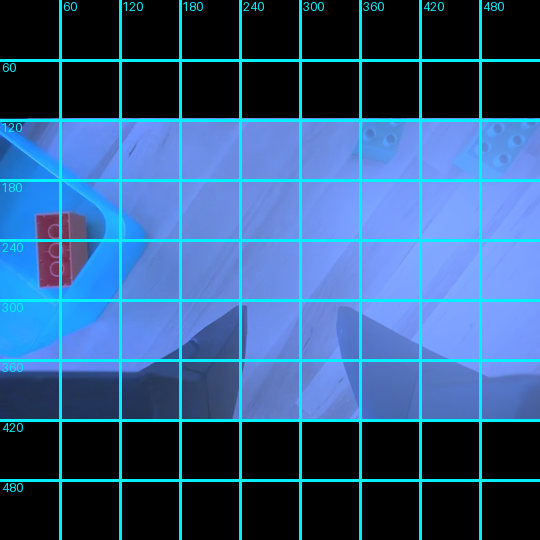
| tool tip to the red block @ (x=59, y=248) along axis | 5.3 inches |
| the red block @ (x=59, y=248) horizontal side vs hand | left |
